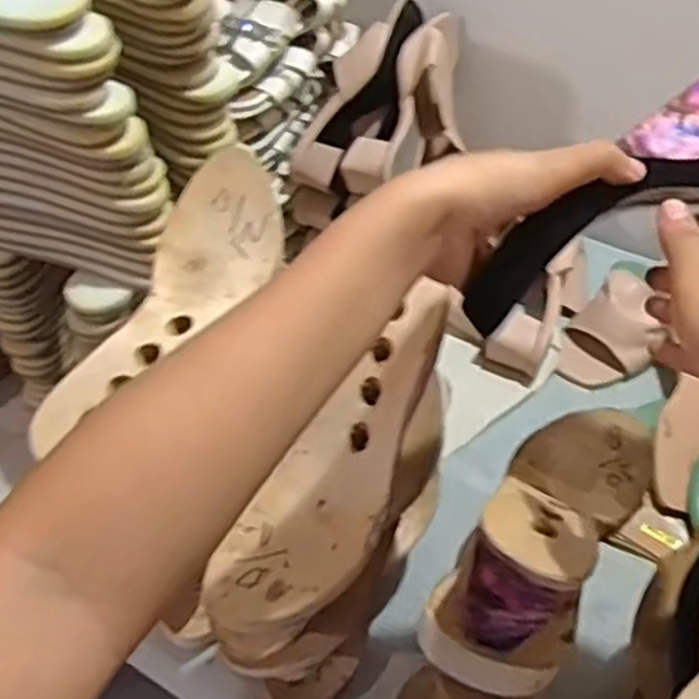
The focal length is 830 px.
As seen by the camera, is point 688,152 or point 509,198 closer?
point 509,198

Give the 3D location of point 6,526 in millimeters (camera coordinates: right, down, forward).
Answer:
(-113, 58, 276)

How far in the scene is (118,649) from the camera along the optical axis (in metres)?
0.29

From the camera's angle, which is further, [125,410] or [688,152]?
[688,152]

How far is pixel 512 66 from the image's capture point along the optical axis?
36.12 inches

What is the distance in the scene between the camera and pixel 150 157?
0.60m

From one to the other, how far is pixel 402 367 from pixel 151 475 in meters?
0.25

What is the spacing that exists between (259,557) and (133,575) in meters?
0.24

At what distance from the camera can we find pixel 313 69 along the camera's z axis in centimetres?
90.0

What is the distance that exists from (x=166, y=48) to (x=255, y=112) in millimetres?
257

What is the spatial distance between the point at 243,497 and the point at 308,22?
68.1 cm

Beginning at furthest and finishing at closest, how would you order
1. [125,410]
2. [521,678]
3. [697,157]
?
[521,678] → [697,157] → [125,410]

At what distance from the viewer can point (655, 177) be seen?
41.2cm

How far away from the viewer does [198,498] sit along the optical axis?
0.30 metres

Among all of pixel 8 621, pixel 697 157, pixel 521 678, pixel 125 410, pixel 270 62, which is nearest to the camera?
pixel 8 621

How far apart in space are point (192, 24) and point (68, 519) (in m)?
0.43

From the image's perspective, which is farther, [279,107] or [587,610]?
[279,107]

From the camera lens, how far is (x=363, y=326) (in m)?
0.35

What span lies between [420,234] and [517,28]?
0.64m

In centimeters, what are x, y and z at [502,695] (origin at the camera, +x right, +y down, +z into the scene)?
(8.2, 18.6, 47.2)

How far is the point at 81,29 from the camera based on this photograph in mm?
527

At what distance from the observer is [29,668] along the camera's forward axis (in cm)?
25.4

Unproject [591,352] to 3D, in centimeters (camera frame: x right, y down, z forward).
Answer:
(26.0, 0.2, 91.2)
